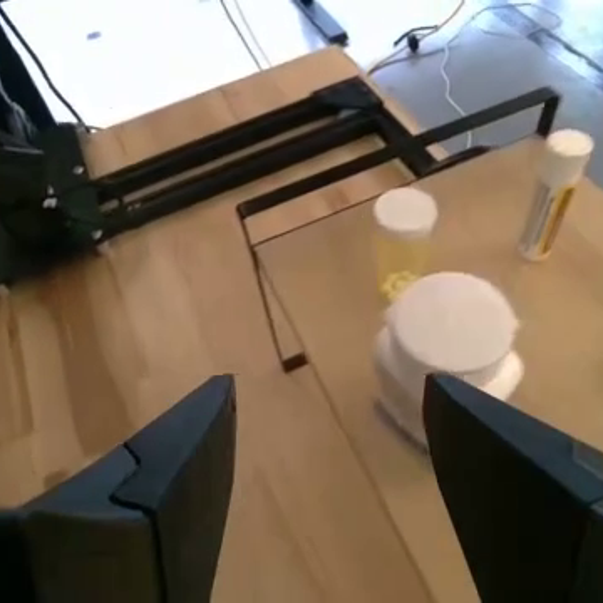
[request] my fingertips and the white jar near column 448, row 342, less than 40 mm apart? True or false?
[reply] false
